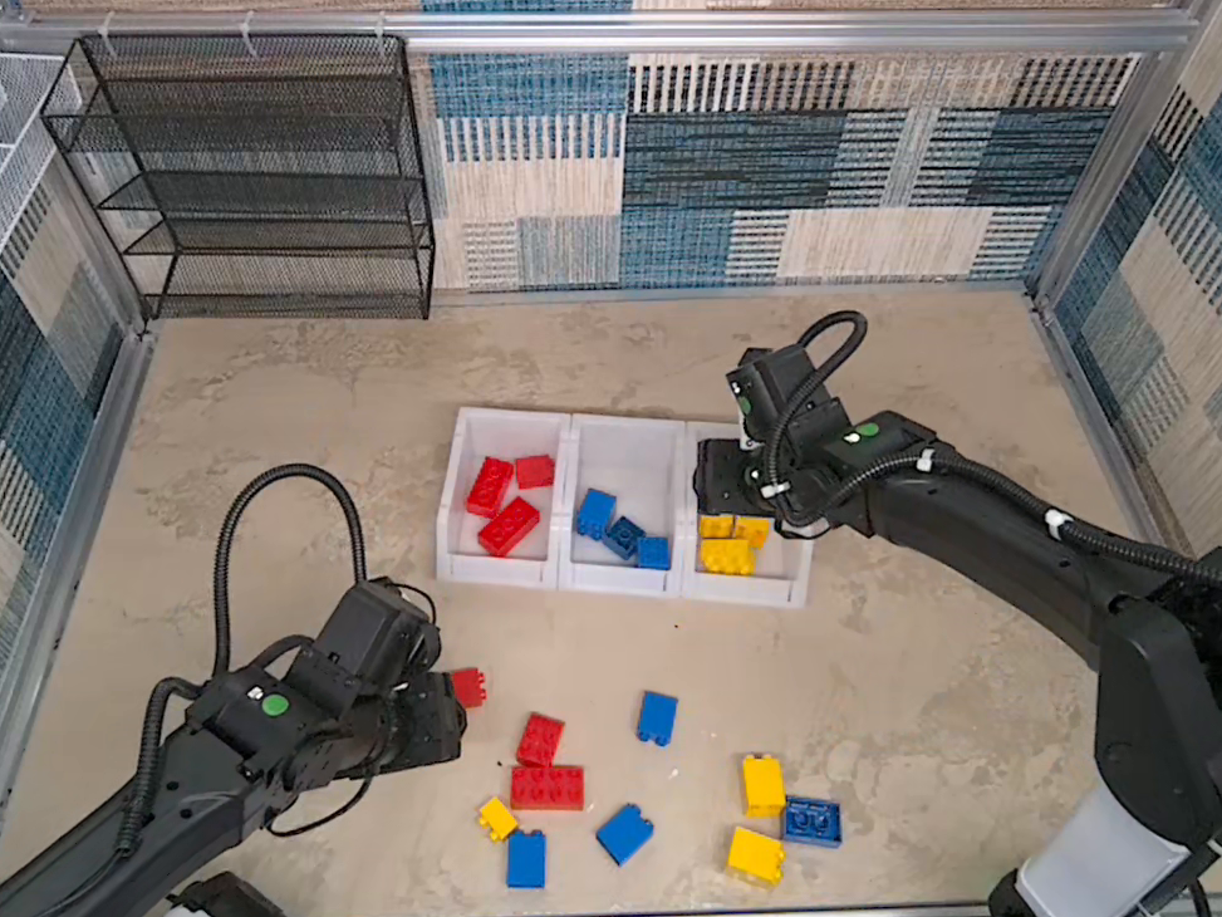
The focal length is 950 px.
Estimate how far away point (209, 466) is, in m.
1.074
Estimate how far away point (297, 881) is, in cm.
80.4
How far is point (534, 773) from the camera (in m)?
0.844
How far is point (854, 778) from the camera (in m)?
0.853
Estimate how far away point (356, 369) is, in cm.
115.9
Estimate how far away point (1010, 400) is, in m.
1.119
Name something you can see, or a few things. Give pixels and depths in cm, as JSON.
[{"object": "small yellow lego brick", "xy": [497, 822], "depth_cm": 81.9}, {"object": "white three-compartment bin", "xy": [529, 495], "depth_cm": 102.0}]
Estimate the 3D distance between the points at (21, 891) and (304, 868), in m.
0.388
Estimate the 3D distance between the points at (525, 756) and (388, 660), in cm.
26.3
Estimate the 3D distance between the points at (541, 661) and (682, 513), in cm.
20.4
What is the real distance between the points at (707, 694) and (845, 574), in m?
0.200
